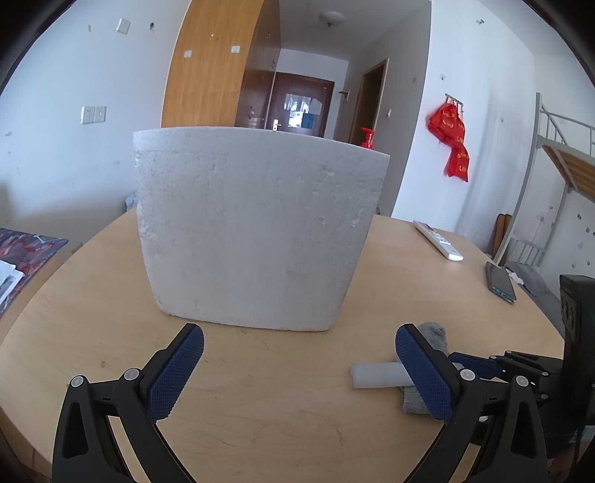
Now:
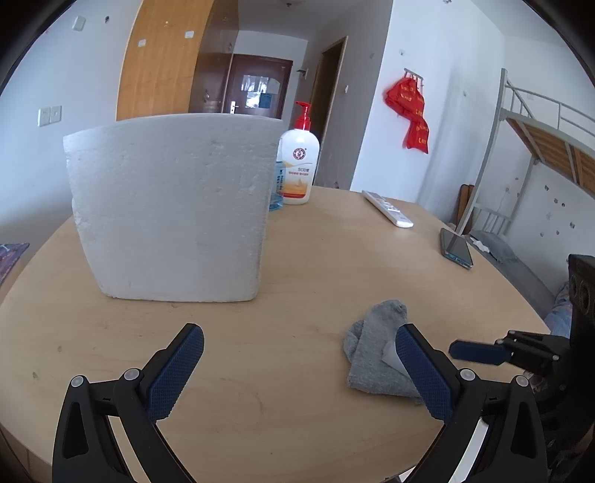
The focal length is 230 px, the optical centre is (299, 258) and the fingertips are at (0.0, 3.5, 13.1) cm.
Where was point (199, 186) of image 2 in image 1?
[302, 212]
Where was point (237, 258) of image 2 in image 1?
[326, 289]
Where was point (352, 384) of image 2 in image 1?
[408, 410]
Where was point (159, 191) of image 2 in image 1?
[254, 211]
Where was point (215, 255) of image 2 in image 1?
[304, 286]
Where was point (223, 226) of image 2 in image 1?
[319, 256]
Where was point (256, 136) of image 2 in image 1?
[367, 169]
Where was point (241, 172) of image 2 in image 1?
[348, 204]
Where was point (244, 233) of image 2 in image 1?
[338, 265]
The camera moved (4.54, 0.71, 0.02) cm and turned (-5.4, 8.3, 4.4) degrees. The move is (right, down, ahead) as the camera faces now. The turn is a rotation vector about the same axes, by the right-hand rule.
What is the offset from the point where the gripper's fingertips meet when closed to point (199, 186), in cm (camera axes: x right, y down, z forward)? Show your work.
In image 1: (302, 212)
Lens distortion: too large to triangulate
Depth by eye ≈ 13.7 cm
Right of the camera ≈ -6.6 cm
Down from the camera ≈ -4.8 cm
Offset = (right, down, depth) − fingertips = (-6.6, -4.8, 13.7) − (0.0, 3.5, 13.1) = (-6.6, -8.3, 0.6) cm
Would closing now pinch that exact spot? no
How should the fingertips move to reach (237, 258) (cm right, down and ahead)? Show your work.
In image 1: (326, 289)
Lens distortion: small
With the camera's turn undone = (326, 289) rotated by (5.4, -8.3, -4.4) degrees = (294, 266)
Shift in x = 294 − 237 = 57 px
Pixels from centre = 294 − 299 = -5 px
Depth = (focal length × move right − pixels from centre × move ahead) / shift = (230 × 4.54 − (-5) × 0.02) / 57 = (1044.2 − (-0.1)) / 57 = 1044.3 / 57 = 18.3 cm
Right of the camera = (x − centre x) × depth / focal length = (237 − 299) × 18.3 / 230 = -4.9 cm
Down from the camera = (y − centre y) × depth / focal length = (258 − 258) × 18.3 / 230 = 0.0 cm
Offset = (right, down, depth) − fingertips = (-4.9, 0.0, 18.3) − (0.0, 3.5, 13.1) = (-4.9, -3.5, 5.2) cm
Would closing now pinch that exact spot? no
